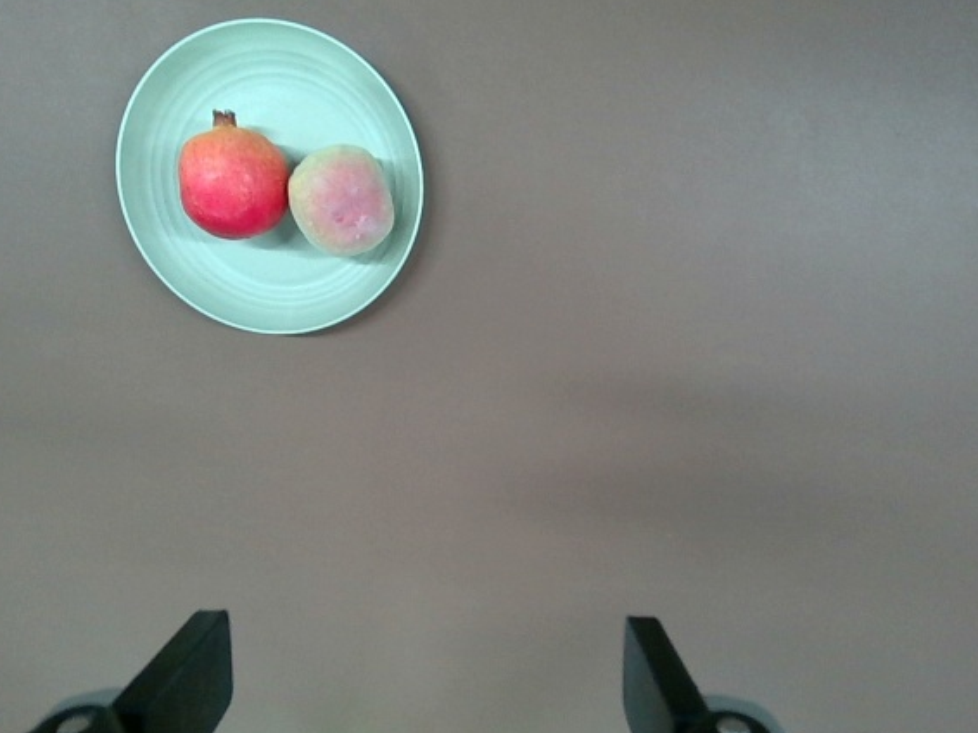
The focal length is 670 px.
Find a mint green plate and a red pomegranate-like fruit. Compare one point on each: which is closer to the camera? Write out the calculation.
Mint green plate: at (268, 298), depth ≈ 53.5 cm
Red pomegranate-like fruit: at (234, 182), depth ≈ 46.1 cm
Compare the depths: 46.1 < 53.5
Closer: red pomegranate-like fruit
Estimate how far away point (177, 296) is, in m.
0.541
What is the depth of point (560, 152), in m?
0.523
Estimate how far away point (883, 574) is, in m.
0.626
